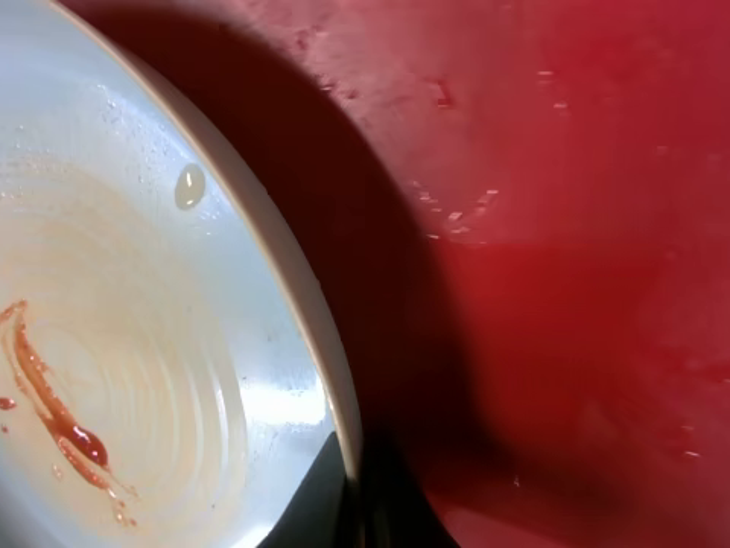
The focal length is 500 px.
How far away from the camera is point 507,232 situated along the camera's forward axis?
2.90 inches

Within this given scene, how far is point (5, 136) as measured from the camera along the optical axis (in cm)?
11.5

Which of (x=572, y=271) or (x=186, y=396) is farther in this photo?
(x=186, y=396)

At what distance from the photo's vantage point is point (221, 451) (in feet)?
0.38

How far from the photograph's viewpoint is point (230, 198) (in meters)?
0.09

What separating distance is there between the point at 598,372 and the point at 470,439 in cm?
2.6

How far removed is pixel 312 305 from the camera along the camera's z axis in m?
0.09

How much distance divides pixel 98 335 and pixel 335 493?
8.4 cm

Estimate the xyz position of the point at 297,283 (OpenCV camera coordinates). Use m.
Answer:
(-0.012, 0.002, 0.090)

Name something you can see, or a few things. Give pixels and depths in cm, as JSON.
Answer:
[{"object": "tray", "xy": [609, 229], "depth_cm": 6.8}, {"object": "plate", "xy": [76, 305], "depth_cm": 12.2}]

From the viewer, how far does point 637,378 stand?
7.2 centimetres

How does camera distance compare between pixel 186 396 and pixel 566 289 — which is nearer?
pixel 566 289

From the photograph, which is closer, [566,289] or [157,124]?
[566,289]

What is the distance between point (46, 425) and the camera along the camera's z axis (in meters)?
0.14

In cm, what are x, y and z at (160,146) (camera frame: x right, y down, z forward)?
(-4.0, -2.5, 9.5)

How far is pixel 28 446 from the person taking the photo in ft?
0.50

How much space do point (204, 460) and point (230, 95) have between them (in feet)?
0.28

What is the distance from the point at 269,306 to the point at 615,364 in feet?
0.20
